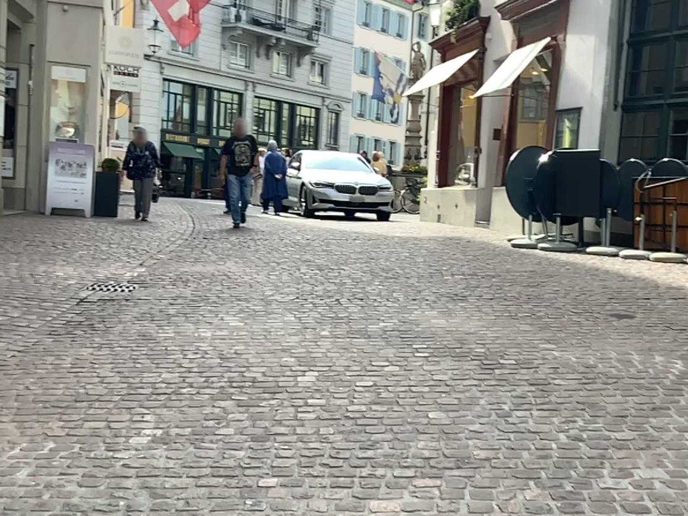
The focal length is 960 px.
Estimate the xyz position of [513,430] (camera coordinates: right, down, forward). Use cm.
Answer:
(72, 73, 399)

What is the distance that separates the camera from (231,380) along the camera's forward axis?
15.9 feet

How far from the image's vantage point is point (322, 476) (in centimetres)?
344

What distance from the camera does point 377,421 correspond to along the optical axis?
413 cm

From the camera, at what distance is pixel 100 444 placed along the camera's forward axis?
3828mm

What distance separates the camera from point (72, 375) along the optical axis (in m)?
4.89

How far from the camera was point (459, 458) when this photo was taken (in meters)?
3.63

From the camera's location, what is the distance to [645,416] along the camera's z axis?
414cm

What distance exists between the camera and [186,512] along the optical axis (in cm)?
313

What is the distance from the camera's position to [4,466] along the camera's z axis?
3573 mm
